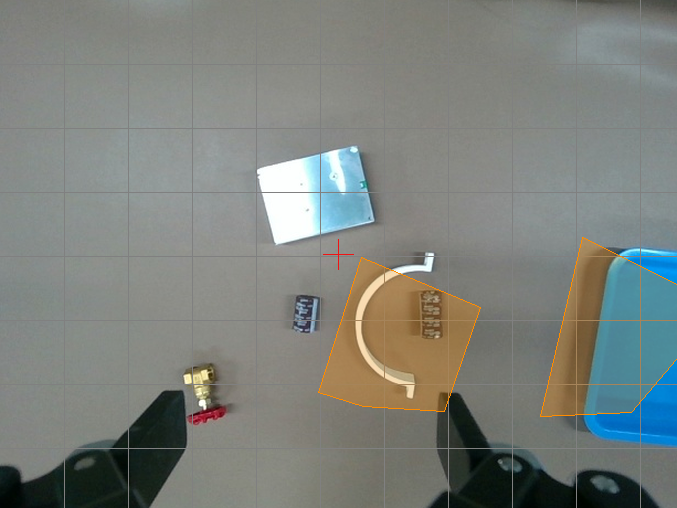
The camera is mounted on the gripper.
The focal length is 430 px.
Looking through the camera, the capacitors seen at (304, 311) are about 56.6 cm away.
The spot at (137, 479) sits 11.7 cm from the camera.
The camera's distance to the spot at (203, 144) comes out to 57.4 cm.
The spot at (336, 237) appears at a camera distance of 58.6 cm.
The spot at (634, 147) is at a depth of 57.5 cm.
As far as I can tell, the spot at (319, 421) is 60.7 cm from the camera.
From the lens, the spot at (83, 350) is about 59.7 cm away.
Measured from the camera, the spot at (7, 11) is 55.9 cm away.
